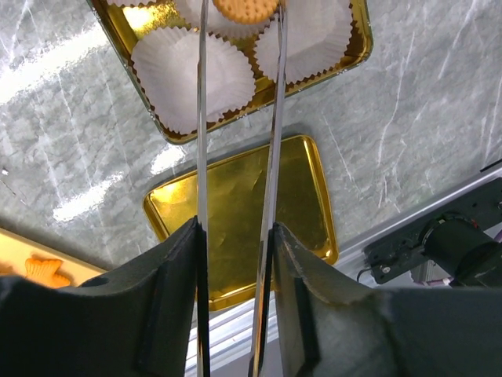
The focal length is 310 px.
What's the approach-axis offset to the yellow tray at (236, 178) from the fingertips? Approx. 12.2 cm.
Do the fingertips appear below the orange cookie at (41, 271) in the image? No.
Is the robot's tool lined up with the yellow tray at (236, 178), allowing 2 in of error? No.
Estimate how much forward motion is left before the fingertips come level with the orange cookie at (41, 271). Approx. 4.2 cm.
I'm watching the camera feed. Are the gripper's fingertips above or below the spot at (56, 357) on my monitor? Above.
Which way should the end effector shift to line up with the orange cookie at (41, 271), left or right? Left.
